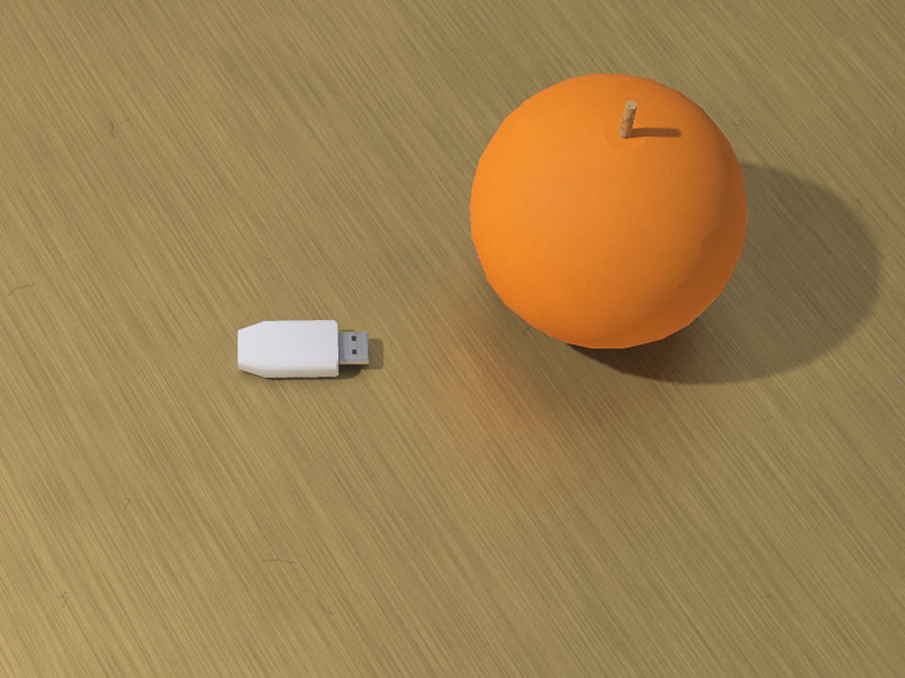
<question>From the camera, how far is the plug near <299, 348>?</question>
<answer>46.0cm.</answer>
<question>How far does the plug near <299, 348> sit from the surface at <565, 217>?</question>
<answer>7.2cm.</answer>
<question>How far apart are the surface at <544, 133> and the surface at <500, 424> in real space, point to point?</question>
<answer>6.8cm.</answer>
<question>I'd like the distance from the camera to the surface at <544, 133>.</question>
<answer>43.7cm.</answer>
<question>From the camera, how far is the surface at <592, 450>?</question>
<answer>45.8cm.</answer>
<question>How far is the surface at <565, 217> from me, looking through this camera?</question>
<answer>43.0cm.</answer>
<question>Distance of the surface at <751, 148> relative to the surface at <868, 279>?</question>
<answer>4.6cm.</answer>
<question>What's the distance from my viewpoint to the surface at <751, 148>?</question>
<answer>50.6cm.</answer>
